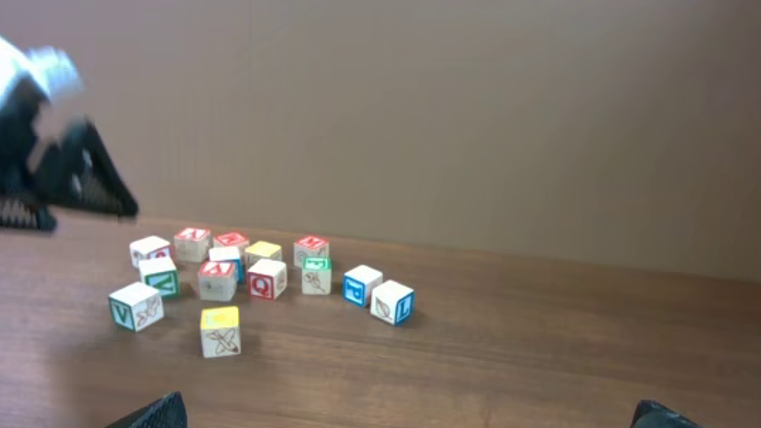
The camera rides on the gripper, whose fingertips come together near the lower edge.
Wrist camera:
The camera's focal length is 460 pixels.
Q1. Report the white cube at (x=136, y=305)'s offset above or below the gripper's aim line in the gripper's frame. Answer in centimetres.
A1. 13.4 centimeters down

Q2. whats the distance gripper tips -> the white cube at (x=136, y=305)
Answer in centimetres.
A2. ~38.3 centimeters

